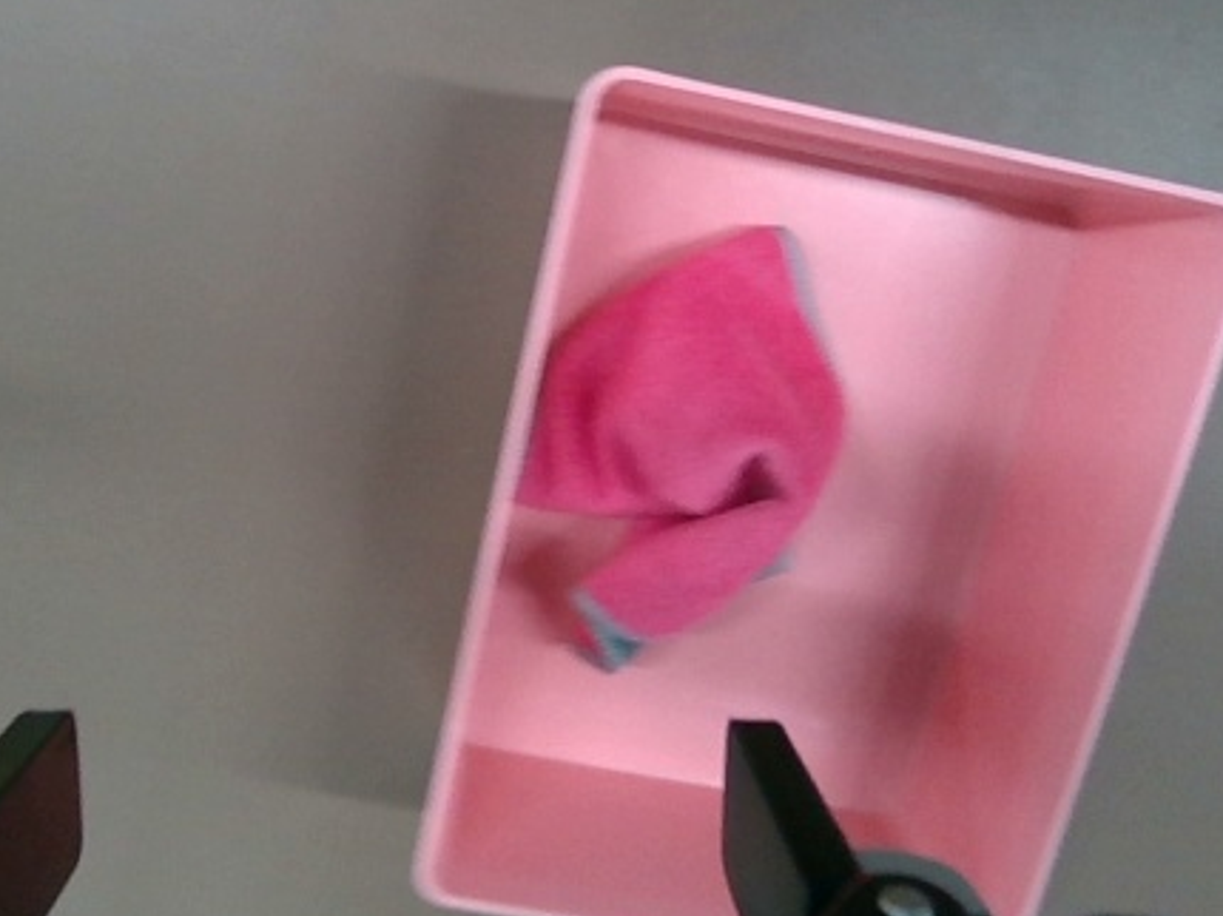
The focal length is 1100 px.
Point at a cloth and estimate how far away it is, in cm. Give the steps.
Location: (692, 456)
Opposite edges: (526, 505), (841, 382)
Span in the image = √((841 - 526)² + (505 - 382)²) = 338 px
Physical span ≈ 14.5 cm
Depth = focal length · physical span / span in the image = 1100 · 14.5 / 338 = 47.2 cm
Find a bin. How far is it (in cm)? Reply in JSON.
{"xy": [1161, 482], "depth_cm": 40.4}
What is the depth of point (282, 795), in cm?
52.5
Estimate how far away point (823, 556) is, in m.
0.51
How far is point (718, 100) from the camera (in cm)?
37.4
